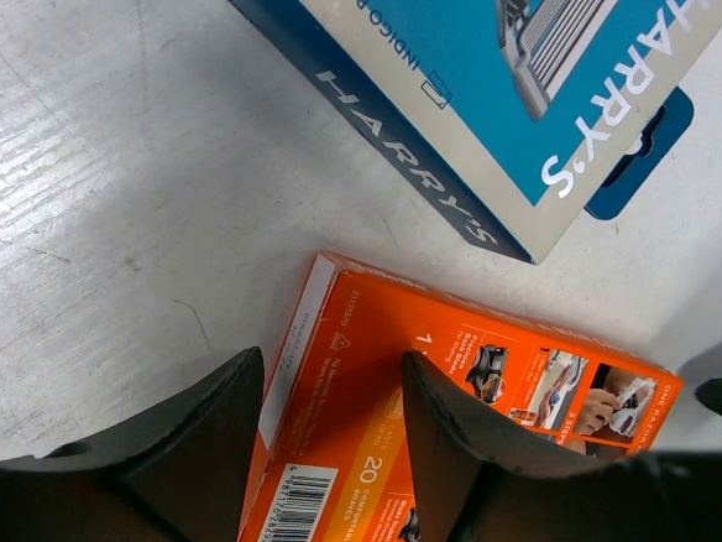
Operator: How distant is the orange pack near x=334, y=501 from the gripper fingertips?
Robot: approximately 1.9 inches
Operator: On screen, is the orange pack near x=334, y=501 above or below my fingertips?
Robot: below
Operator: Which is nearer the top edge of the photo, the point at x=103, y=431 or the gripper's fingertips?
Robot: the gripper's fingertips
